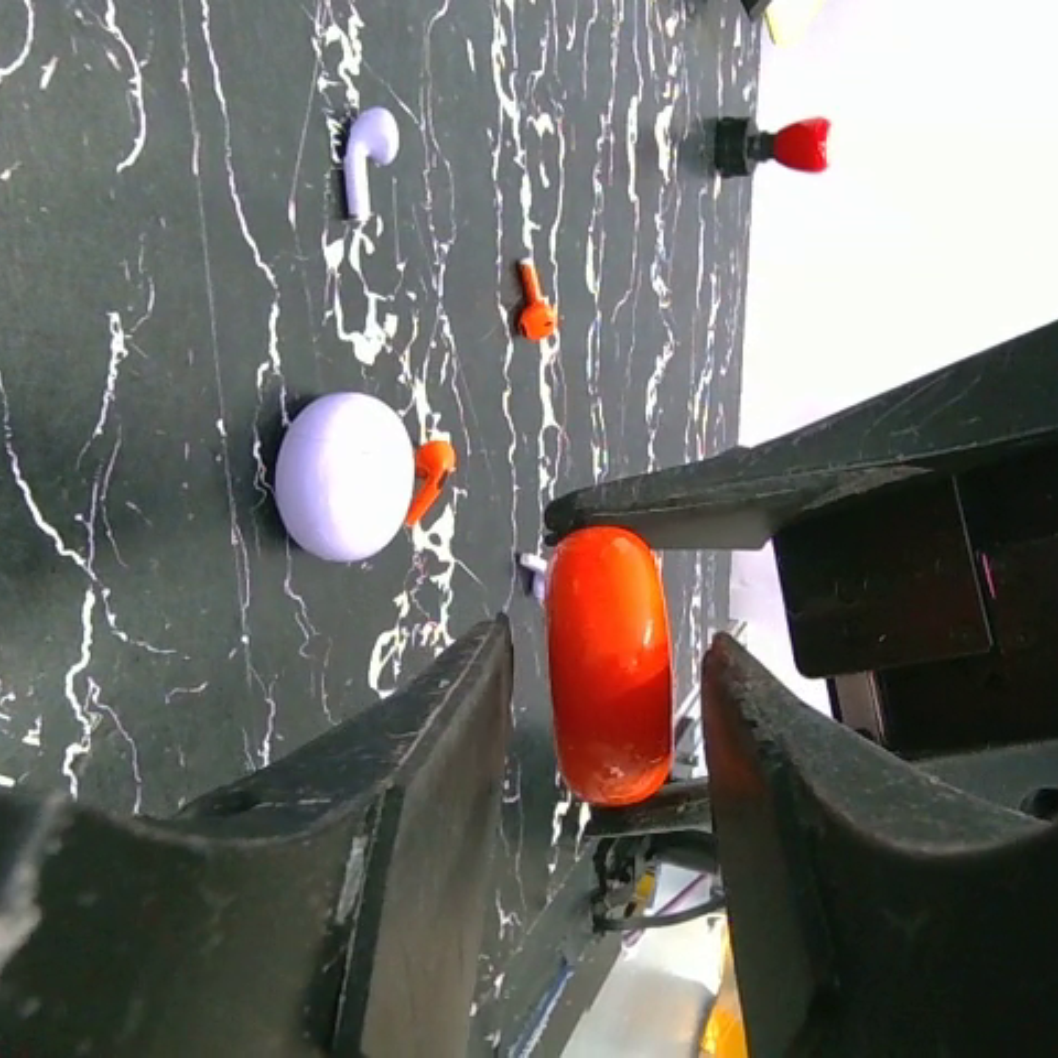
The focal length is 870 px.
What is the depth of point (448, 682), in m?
0.115
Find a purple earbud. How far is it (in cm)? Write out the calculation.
Pixel: (375, 131)
Edge pixels: (360, 220), (378, 109)
Size in pixels = sqrt((378 - 360)**2 + (220 - 109)**2) = 112 px
Actual size ~ 3.2 cm
Depth = focal length * actual size / size in pixels = 870 * 3.2 / 112 = 24.9 cm
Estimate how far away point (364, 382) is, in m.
0.274
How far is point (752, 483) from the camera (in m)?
0.163
